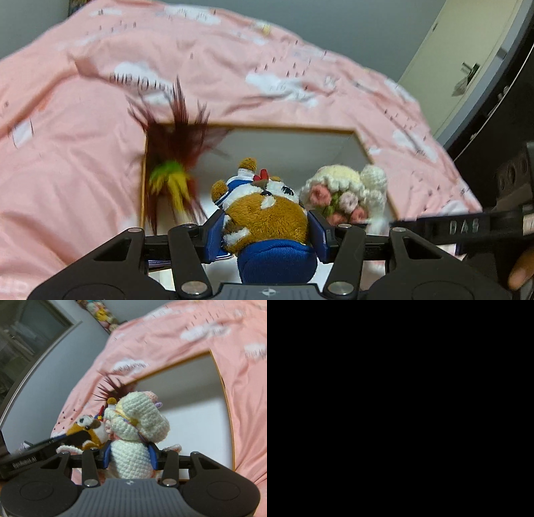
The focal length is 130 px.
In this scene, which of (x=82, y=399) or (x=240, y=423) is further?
(x=82, y=399)

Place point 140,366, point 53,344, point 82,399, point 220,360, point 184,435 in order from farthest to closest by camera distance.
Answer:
1. point 53,344
2. point 82,399
3. point 140,366
4. point 220,360
5. point 184,435

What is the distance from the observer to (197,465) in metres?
0.068

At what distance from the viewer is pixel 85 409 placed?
0.485 m

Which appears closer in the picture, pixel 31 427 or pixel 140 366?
pixel 140 366

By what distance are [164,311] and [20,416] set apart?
161.3cm

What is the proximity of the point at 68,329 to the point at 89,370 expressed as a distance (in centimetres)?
121.8

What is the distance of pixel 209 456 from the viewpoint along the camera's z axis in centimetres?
22.4

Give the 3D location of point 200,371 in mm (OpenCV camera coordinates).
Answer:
(137, -77, 246)

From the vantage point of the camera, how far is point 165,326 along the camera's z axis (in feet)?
1.716

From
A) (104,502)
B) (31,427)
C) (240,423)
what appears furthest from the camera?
(31,427)

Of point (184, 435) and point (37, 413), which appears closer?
point (184, 435)

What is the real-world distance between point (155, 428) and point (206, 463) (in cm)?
5.5

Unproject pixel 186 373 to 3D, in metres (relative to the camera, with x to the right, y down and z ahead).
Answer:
(0.113, -0.075, 0.260)

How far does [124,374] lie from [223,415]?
1.362ft

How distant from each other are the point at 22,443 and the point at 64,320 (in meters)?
1.760

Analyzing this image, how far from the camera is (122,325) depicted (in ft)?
3.411

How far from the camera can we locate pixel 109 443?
0.120m

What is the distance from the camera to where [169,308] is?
2.593 feet

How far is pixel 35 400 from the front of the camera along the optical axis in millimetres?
1137

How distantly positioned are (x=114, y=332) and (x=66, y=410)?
2.710ft

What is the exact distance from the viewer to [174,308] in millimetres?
762

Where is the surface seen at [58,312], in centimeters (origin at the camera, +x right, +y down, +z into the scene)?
(-110.0, -144.8, 138.5)
